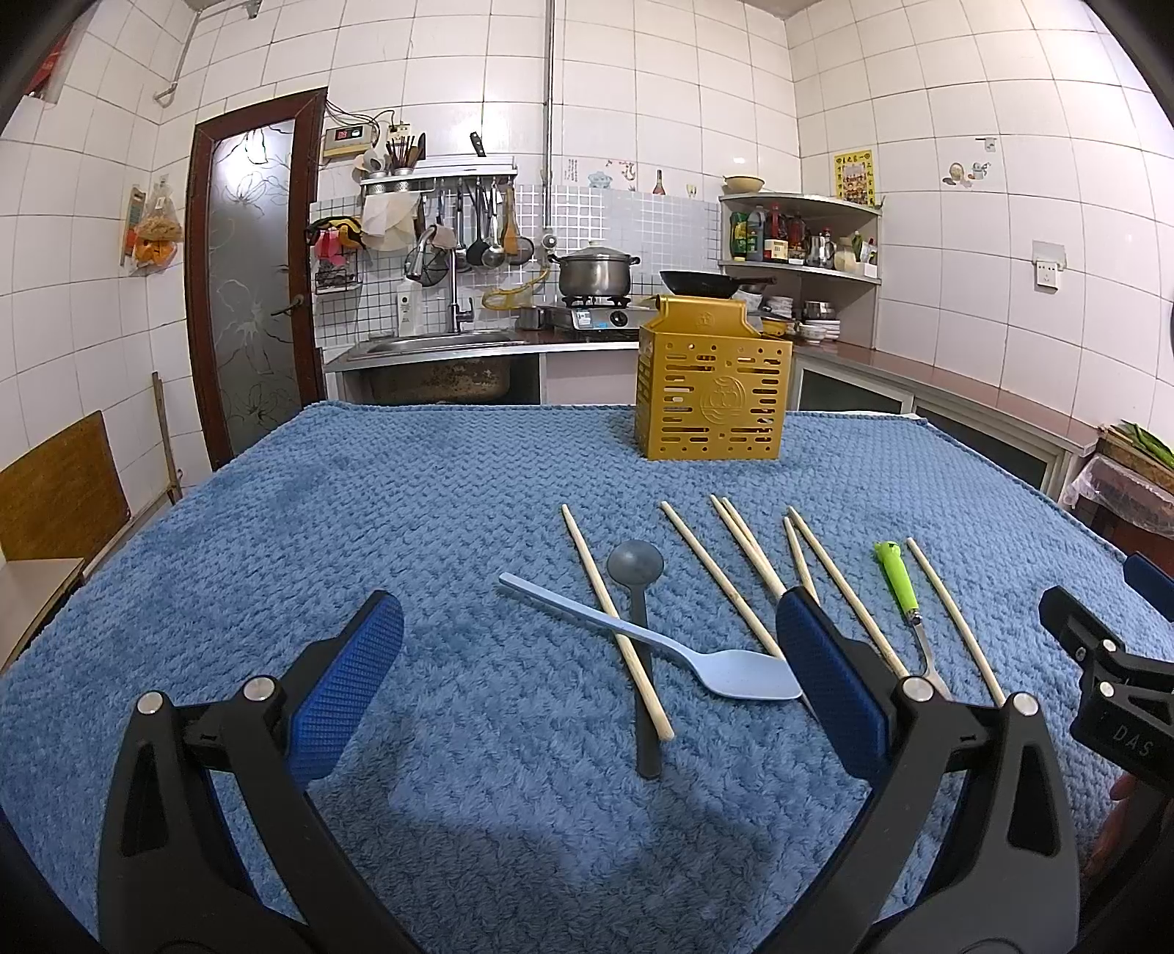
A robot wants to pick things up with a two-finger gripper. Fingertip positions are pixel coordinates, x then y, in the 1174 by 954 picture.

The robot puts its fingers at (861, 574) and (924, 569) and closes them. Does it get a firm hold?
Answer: Yes

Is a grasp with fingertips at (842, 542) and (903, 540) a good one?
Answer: No

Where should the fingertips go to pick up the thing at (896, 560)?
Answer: [[863, 583], [932, 589]]

